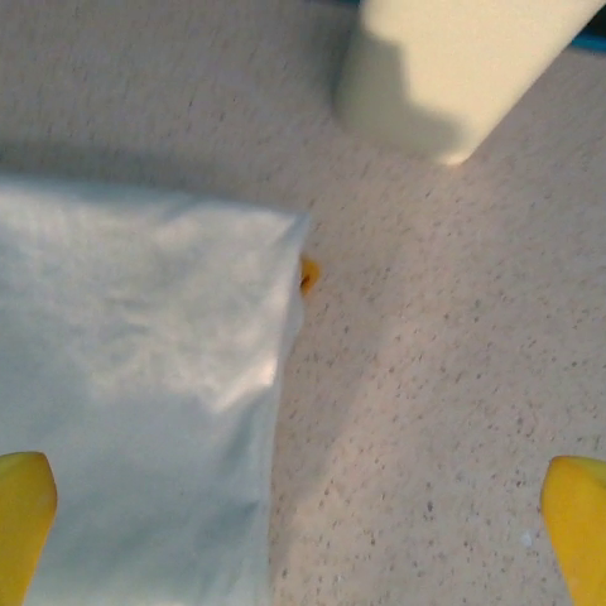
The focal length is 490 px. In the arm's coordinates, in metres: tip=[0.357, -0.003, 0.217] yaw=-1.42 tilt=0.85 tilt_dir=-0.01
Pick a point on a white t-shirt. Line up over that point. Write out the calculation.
White t-shirt: pixel (76, 380)
Going straight down, the gripper lands at: (245, 487)
Gap right in the image ≈ -0.075 m
Gap up in the image ≈ 0.043 m
Image right, in the arm's axes = (cos(yaw), sin(yaw)) = (cos(-1.42), sin(-1.42)) = (0.150, -0.989)
Image up, in the arm's axes = (-sin(yaw), cos(yaw)) = (0.989, 0.150)
Move = gap right · image right + gap up · image up = -0.075 · (0.150, -0.989) + 0.043 · (0.989, 0.150) = (0.031, 0.081) m
New position = tip + move = (0.357, -0.003) + (0.031, 0.081) = (0.388, 0.078) m
Distance to move = √(0.031² + 0.081²) = 0.087 m
Lined up before moving (within 0.02 m)? 0.087 ≥ 0.02, so no
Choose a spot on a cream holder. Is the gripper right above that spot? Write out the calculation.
Cream holder: pixel (441, 76)
Going straight down, the gripper lands at: (245, 487)
Gap right in the image ≈ 0.114 m
Gap up in the image ≈ 0.244 m
Image right, in the arm's axes = (cos(yaw), sin(yaw)) = (cos(-1.42), sin(-1.42)) = (0.150, -0.989)
Image up, in the arm's axes = (-sin(yaw), cos(yaw)) = (0.989, 0.150)
Move = gap right · image right + gap up · image up = 0.114 · (0.150, -0.989) + 0.244 · (0.989, 0.150) = (0.258, -0.076) m
New position = tip + move = (0.357, -0.003) + (0.258, -0.076) = (0.615, -0.079) m
Distance to move = √(0.258² + (-0.076)²) = 0.269 m
Lined up (within 0.02 m)? 0.269 ≥ 0.02, so no
